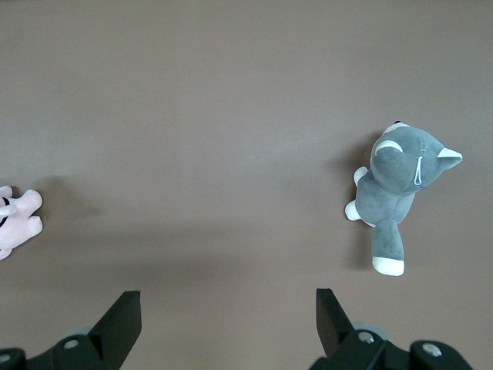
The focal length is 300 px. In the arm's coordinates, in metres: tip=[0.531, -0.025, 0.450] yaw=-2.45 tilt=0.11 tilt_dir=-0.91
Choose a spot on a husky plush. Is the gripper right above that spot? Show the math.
Husky plush: pixel (408, 159)
Going straight down, the gripper lands at: (240, 213)
Gap right in the image ≈ 0.273 m
Gap up in the image ≈ 0.097 m
Image right, in the arm's axes = (cos(yaw), sin(yaw)) = (cos(-2.45), sin(-2.45)) = (-0.770, -0.638)
Image up, in the arm's axes = (-sin(yaw), cos(yaw)) = (0.638, -0.770)
Move = gap right × image right + gap up × image up = 0.273 × (-0.770, -0.638) + 0.097 × (0.638, -0.770) = (-0.148, -0.249) m
Goal = tip + move = (0.531, -0.025) + (-0.148, -0.249) = (0.383, -0.274) m
Distance to move = √((-0.148)² + (-0.249)²) = 0.290 m
Lined up (within 0.02 m)? 0.290 ≥ 0.02, so no
